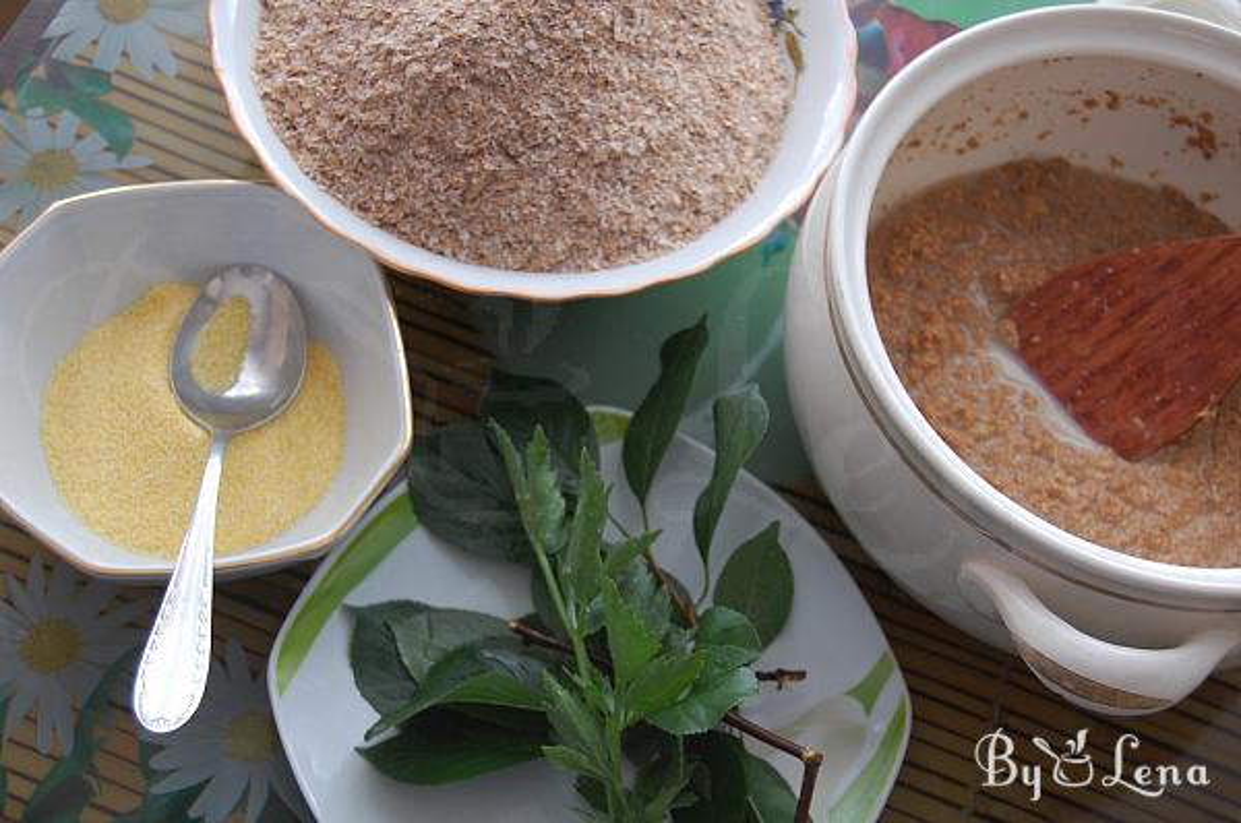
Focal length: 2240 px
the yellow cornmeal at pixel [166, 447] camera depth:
30.1 inches.
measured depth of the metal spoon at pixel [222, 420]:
30.1 inches.
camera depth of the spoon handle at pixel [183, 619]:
28.0 inches.
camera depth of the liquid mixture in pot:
29.9 inches.
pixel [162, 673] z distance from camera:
27.9 inches.
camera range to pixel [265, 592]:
29.9 inches.
